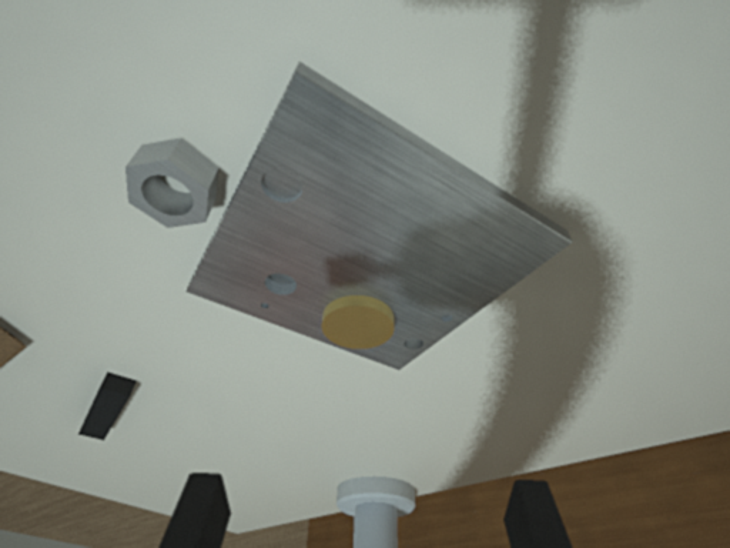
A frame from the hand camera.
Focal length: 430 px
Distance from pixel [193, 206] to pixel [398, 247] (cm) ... 9.4
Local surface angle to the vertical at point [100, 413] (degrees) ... 90
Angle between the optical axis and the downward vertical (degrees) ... 47
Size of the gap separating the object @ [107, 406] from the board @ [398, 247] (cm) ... 13.7
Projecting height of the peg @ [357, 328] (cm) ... 0.7
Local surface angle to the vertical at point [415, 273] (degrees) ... 90
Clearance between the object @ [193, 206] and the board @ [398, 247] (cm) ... 0.6
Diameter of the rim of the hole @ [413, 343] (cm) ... 1.2
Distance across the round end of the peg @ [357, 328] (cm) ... 4.1
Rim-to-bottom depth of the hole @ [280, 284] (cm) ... 0.8
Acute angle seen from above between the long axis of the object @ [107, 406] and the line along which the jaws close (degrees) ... 56
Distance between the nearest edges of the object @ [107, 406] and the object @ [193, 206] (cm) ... 18.7
